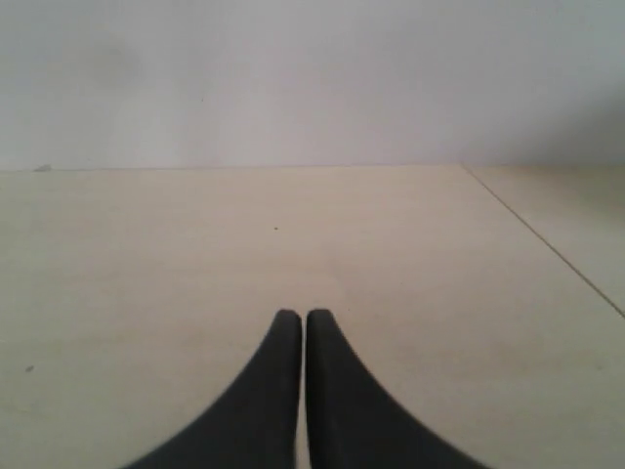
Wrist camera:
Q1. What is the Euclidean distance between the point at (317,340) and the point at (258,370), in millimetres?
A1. Close to 16 mm.

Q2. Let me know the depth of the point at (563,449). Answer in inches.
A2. 12.5 in, roughly.

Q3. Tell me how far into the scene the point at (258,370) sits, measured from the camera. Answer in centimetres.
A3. About 8.6 cm from the camera.

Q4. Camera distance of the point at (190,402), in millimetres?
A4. That's 333 mm.

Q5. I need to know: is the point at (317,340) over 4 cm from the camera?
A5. Yes

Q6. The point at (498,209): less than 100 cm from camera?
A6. Yes

